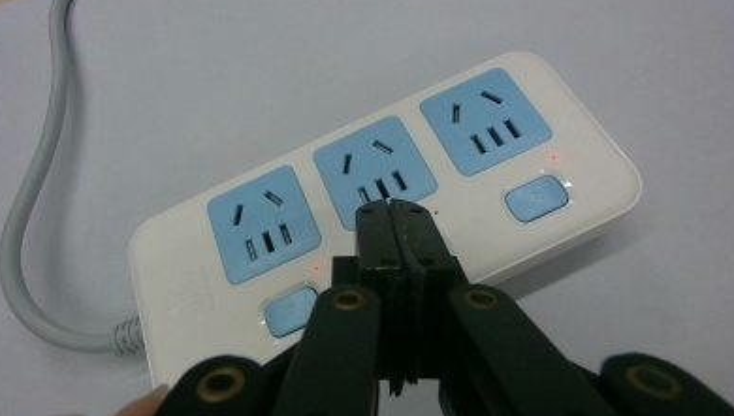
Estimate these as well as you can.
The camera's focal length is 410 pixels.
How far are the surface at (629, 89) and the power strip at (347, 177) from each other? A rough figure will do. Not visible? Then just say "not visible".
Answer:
About 13 centimetres
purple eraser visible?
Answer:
No
